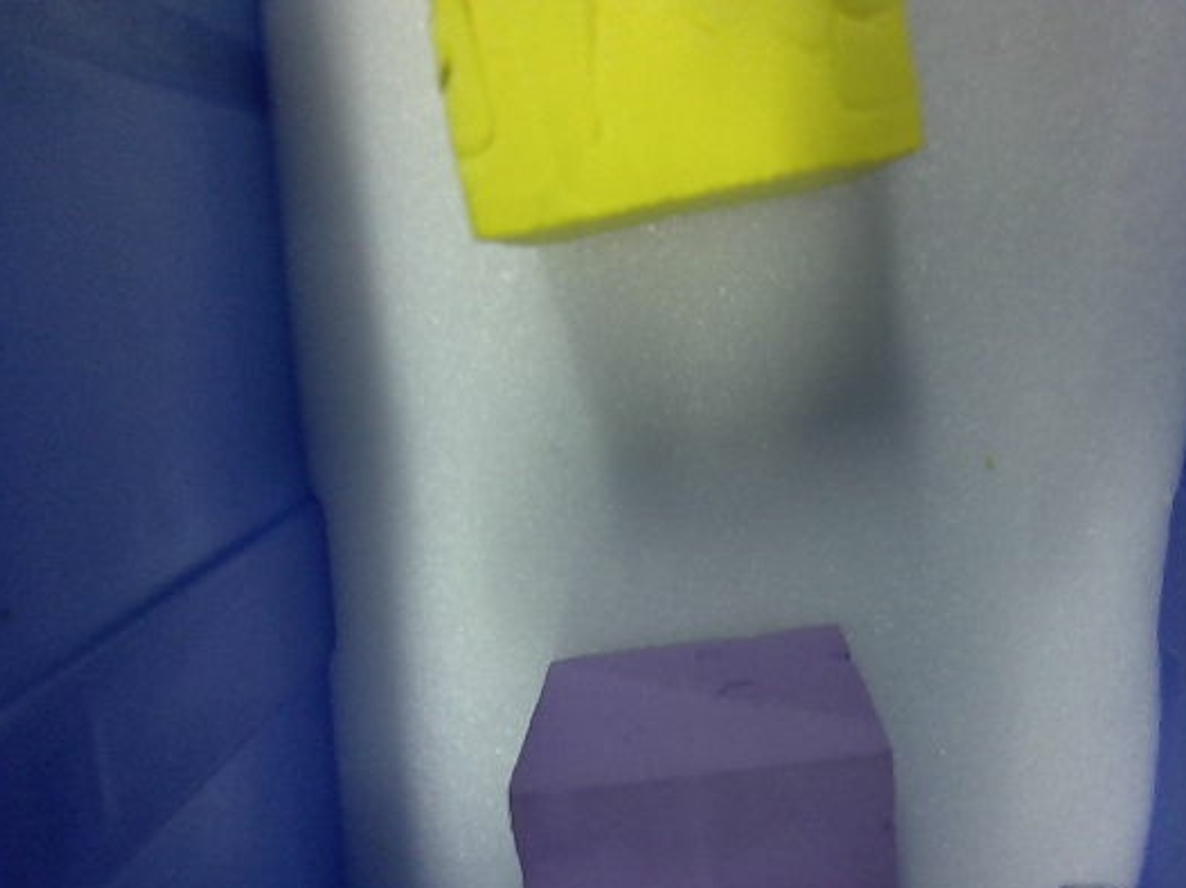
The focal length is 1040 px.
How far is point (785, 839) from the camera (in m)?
0.16
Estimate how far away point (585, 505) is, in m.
0.20
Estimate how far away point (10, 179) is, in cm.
12.2
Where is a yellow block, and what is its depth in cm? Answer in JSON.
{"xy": [677, 102], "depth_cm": 12.9}
